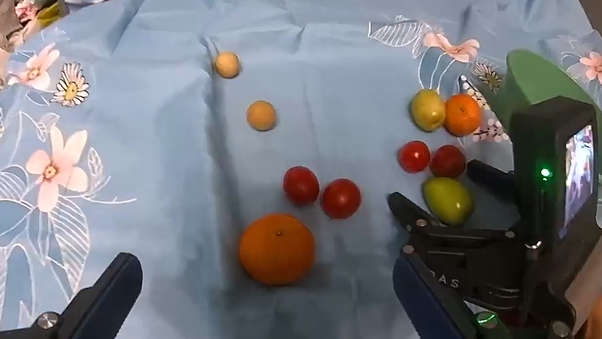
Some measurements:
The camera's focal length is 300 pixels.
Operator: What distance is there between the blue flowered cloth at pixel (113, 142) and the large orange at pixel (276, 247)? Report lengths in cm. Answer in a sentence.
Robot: The blue flowered cloth at pixel (113, 142) and the large orange at pixel (276, 247) sit about 18.2cm from each other.
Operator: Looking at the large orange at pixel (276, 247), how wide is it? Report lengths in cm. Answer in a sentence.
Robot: Edge to edge, the large orange at pixel (276, 247) spans 4.4cm.
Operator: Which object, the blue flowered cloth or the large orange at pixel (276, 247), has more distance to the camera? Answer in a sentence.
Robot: Comparing how far the blue flowered cloth and the large orange at pixel (276, 247) are from the camera, the farther is the blue flowered cloth.
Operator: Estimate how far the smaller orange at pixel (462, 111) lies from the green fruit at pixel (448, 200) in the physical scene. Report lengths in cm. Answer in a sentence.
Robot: Taking depth into account, the green fruit at pixel (448, 200) and the smaller orange at pixel (462, 111) are 10.5cm apart.
